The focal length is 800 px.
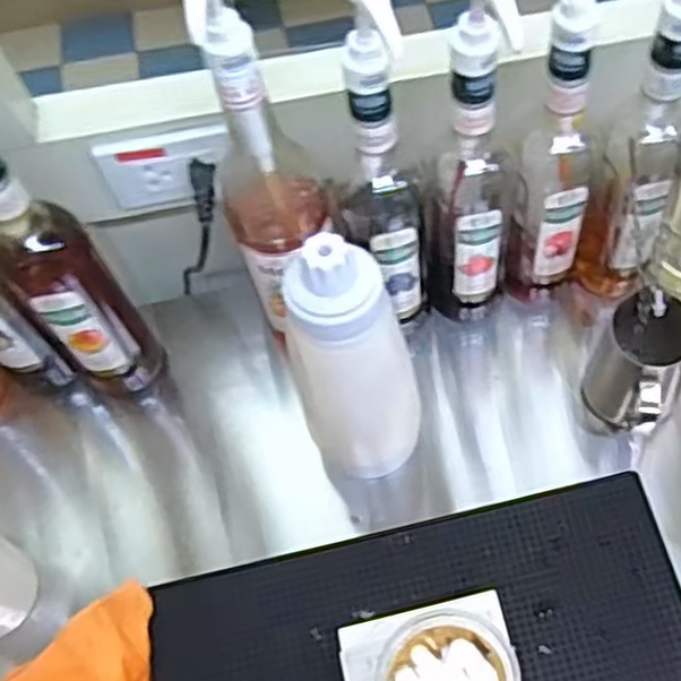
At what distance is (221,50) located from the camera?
1.779 ft

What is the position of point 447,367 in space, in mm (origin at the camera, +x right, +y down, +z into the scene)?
(124, 32, 901)

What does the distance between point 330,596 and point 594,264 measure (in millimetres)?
408

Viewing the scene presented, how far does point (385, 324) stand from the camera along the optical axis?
574 millimetres

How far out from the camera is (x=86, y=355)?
747 millimetres

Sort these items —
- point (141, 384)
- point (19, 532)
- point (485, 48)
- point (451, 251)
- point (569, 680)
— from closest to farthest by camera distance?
point (485, 48) → point (569, 680) → point (451, 251) → point (141, 384) → point (19, 532)

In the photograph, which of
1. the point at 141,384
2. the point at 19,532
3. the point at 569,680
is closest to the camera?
the point at 569,680

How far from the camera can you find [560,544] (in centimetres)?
67.2

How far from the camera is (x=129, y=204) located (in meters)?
0.747

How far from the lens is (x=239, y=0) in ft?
5.865

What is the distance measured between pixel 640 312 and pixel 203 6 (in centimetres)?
41.9

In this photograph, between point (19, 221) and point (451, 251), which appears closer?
point (19, 221)

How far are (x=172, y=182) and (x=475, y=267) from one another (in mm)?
273

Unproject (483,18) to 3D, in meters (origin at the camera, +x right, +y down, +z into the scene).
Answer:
(0.097, -0.208, 0.542)

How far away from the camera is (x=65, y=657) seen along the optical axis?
0.650m

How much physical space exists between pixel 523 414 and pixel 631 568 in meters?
0.405

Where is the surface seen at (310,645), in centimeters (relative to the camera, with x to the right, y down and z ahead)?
(-2.4, 25.6, 65.4)

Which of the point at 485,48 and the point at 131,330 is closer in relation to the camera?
the point at 485,48

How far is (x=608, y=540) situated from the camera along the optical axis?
0.664 meters

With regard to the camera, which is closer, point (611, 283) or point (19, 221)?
point (19, 221)

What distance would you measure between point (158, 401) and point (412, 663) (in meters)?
0.456

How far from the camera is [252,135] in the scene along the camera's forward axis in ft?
1.989

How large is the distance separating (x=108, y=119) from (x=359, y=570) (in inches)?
16.72
